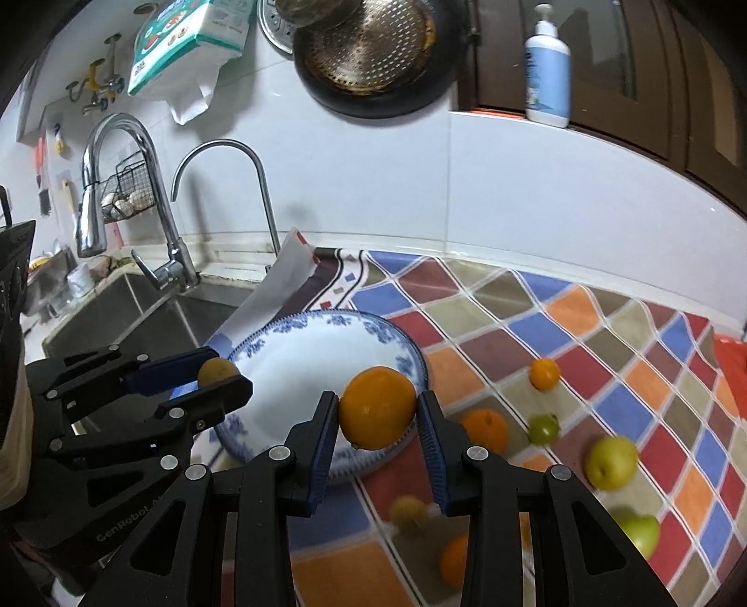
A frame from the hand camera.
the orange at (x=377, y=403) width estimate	0.031 m
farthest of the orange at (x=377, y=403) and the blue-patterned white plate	the blue-patterned white plate
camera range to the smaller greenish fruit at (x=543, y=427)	0.201 m
